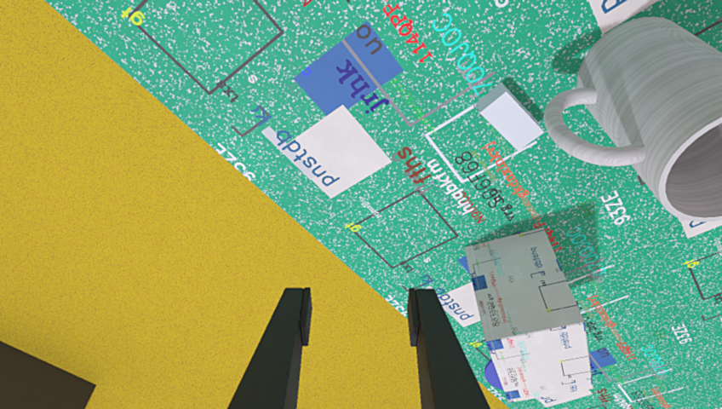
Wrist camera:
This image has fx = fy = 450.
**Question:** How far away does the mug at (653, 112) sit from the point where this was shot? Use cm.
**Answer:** 22.3 centimetres

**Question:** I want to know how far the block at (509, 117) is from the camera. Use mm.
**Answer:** 302 millimetres

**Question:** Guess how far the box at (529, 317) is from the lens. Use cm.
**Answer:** 32.9 centimetres

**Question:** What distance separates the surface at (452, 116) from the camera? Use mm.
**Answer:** 318 millimetres

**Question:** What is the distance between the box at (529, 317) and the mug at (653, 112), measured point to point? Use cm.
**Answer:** 16.7 centimetres

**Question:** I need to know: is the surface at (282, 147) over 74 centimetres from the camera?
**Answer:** No

